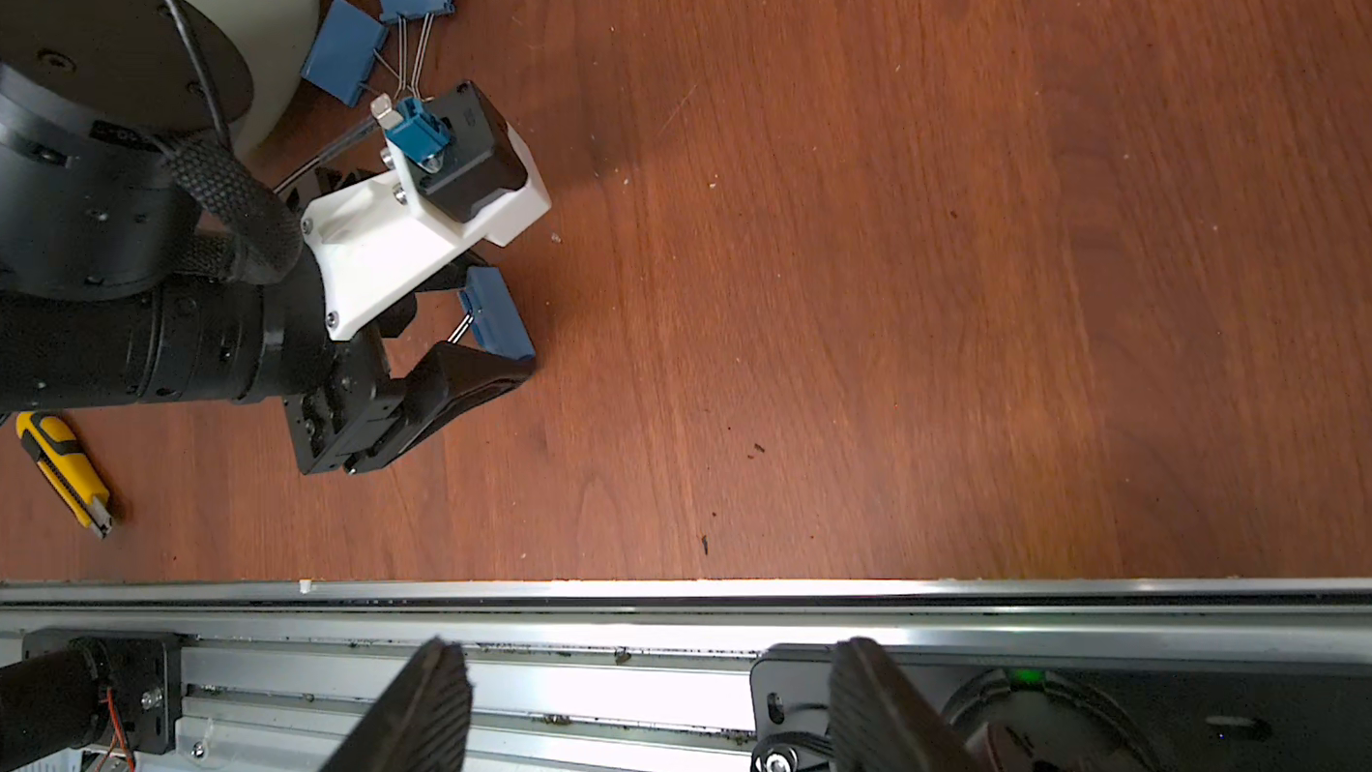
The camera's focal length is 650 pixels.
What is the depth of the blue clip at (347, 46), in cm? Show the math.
Actual size ≈ 4.9 cm
Edge pixels: (327, 91), (363, 12)
Size in the image = √((363 - 327)² + (91 - 12)²) = 87 px
Depth = focal length · actual size / size in the image = 650 · 4.9 / 87 = 36.6 cm
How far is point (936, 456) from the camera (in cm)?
25.0
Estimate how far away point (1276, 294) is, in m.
0.211
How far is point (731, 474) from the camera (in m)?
0.283
